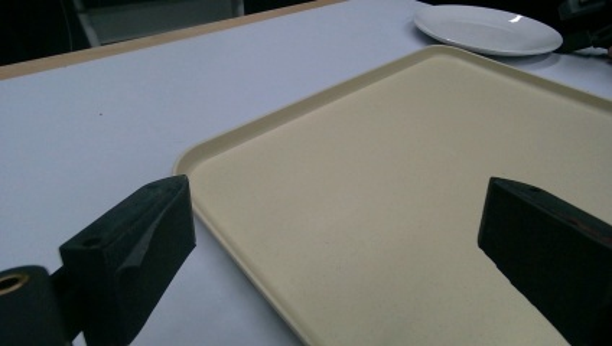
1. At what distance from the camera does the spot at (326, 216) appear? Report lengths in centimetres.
20.8 cm
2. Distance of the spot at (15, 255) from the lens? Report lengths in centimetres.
17.9 cm
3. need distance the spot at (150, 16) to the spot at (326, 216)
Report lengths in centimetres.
166.5 cm
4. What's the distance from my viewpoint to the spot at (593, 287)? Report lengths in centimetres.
6.2 cm
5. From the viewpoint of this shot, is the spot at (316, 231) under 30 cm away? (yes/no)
yes
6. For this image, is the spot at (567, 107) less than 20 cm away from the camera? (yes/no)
no
